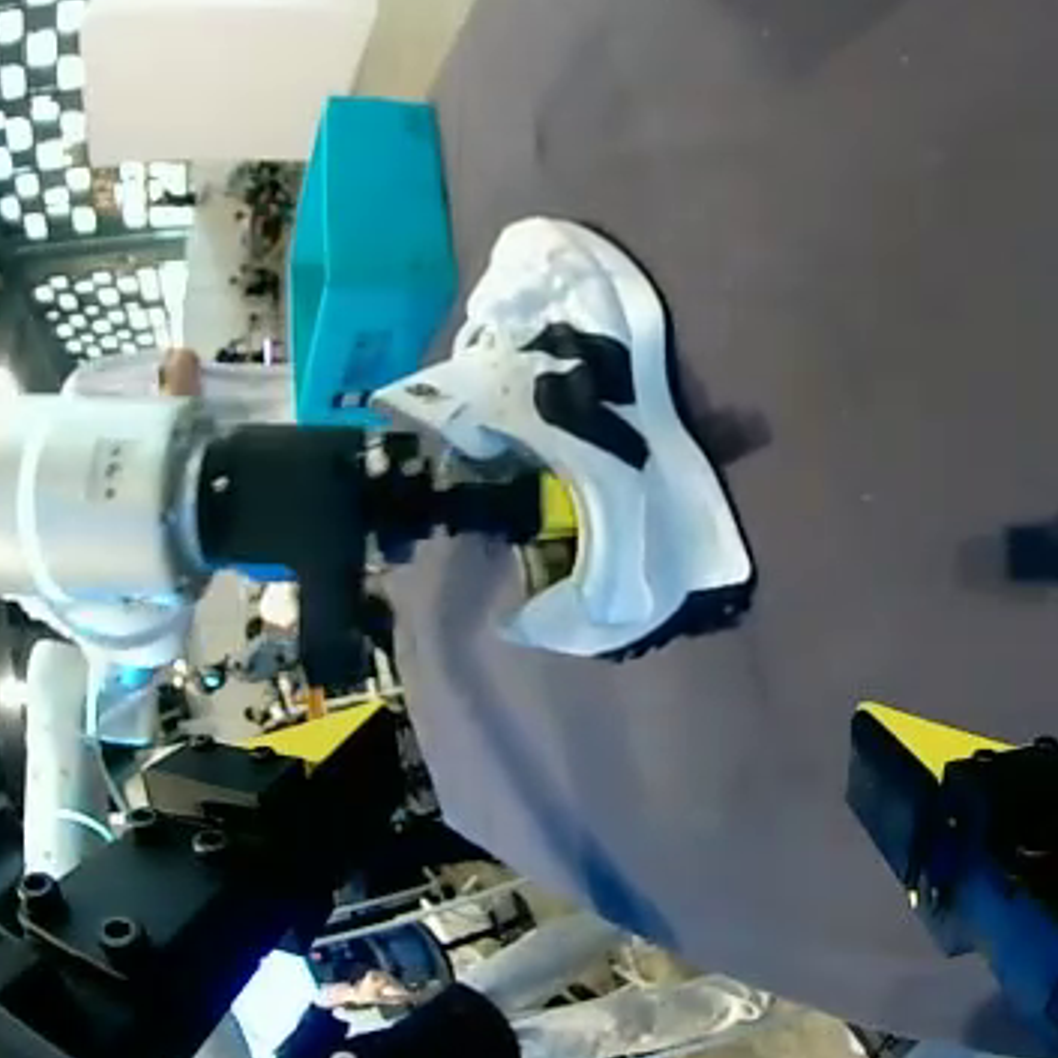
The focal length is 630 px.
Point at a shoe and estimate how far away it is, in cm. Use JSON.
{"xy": [645, 540], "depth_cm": 30.5}
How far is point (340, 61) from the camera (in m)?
4.300
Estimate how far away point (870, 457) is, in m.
0.254
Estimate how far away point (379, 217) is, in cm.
58.6
